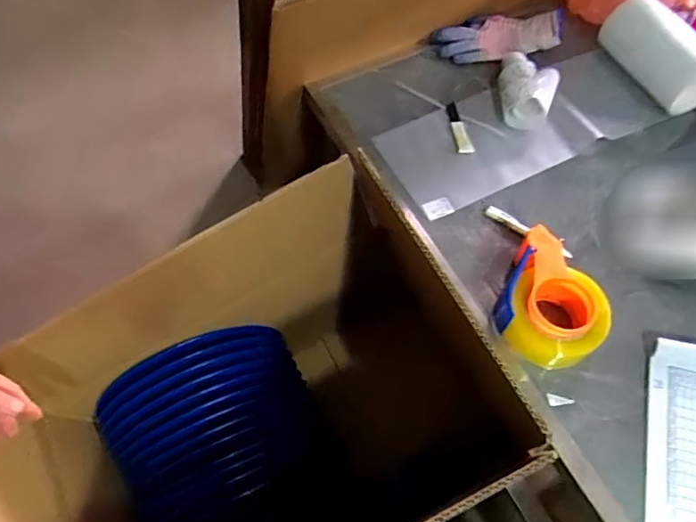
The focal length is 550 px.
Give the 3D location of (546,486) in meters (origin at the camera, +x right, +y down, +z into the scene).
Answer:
(0.321, 0.366, 0.901)

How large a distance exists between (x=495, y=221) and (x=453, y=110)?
0.22m

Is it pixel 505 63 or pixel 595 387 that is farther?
pixel 505 63

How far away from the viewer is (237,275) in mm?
747

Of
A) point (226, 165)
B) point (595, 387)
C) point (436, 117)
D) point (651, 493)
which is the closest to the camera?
point (651, 493)

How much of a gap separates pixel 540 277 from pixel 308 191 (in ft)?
1.05

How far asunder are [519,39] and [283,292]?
1.911 ft

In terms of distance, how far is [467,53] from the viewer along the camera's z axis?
0.96 metres

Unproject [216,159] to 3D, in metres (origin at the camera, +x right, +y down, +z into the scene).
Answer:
(-0.446, -0.344, 1.859)

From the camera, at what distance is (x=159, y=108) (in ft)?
6.76

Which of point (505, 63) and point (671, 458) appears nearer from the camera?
point (671, 458)

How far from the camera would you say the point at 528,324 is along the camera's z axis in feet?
2.26

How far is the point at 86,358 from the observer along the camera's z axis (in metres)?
0.70

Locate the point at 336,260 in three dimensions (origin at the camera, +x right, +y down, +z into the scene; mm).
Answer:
(-18, -1, 846)

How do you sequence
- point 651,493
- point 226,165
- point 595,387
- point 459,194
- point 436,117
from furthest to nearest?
point 226,165 > point 436,117 > point 459,194 > point 595,387 > point 651,493

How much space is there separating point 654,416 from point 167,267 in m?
0.61

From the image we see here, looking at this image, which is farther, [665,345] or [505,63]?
[505,63]

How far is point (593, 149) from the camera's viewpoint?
870mm

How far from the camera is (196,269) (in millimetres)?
683

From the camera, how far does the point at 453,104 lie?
3.015 ft

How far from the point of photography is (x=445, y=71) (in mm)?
957

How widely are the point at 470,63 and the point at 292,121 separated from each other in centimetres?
34.3

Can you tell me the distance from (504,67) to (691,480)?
640 millimetres
